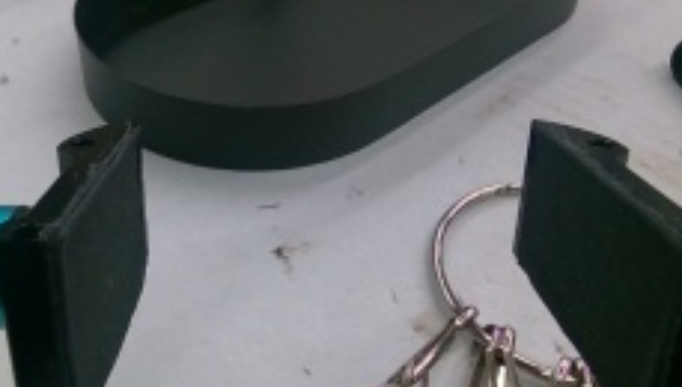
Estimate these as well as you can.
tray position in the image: 272,123
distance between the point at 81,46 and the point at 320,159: 0.102 m
